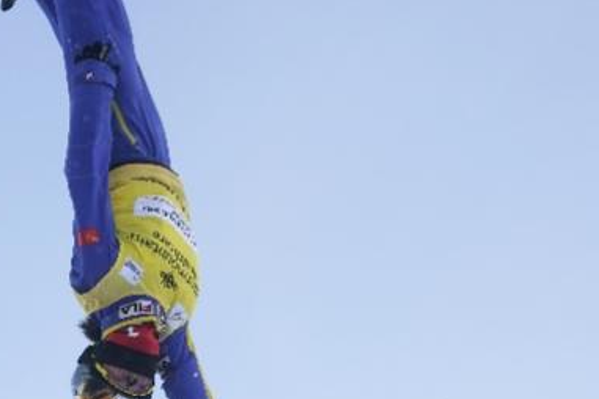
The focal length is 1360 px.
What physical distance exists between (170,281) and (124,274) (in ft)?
1.66

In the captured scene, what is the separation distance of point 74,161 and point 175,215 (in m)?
1.18

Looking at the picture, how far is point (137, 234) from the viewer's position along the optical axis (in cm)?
923

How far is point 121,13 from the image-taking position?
10.1m

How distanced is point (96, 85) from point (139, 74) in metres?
0.99

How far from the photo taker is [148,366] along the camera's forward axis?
9073 mm

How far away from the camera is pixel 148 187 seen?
31.4 feet

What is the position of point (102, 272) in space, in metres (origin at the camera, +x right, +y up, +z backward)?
(-1.29, -0.48, -8.88)

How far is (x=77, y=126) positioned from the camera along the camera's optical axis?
8.75 metres

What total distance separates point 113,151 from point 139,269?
104 centimetres

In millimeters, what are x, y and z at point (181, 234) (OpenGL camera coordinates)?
(-837, -251, -9614)

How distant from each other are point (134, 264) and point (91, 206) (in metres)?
0.60

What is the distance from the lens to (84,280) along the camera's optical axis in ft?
29.3

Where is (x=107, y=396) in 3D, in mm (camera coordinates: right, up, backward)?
(-1299, -1337, -9162)

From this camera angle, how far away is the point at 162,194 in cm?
962

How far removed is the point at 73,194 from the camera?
8704mm

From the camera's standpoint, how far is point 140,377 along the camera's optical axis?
9.06m
